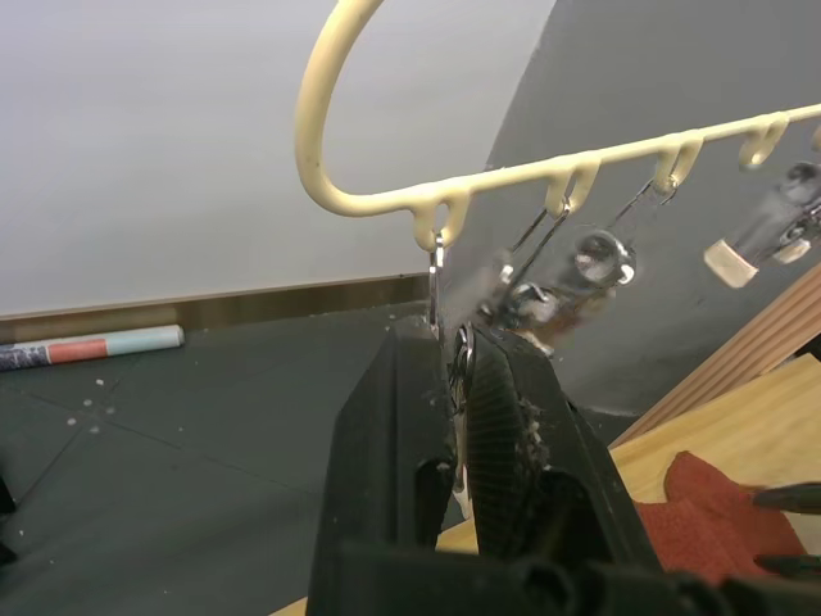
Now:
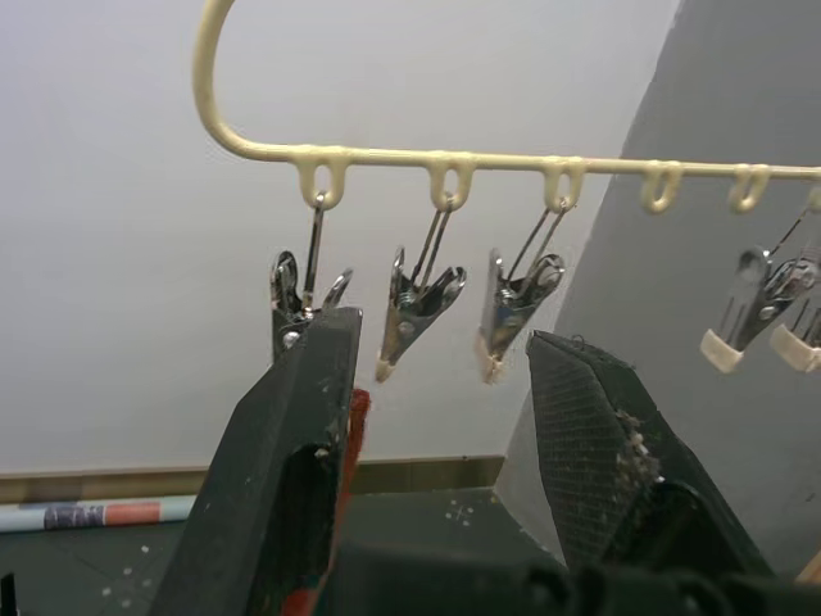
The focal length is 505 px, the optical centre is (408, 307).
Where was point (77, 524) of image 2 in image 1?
[21, 365]
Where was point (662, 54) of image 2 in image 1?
out of view
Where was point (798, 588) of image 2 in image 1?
on the gripper
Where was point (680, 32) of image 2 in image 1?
out of view
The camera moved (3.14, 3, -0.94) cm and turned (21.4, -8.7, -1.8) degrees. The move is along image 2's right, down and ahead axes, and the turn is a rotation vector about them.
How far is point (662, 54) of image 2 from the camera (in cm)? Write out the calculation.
In image 1: out of view, so can't triangulate
Depth ≈ 80.0 cm
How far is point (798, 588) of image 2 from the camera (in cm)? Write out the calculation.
In image 1: it moves with the camera, so can't triangulate
Depth ≈ 4.8 cm
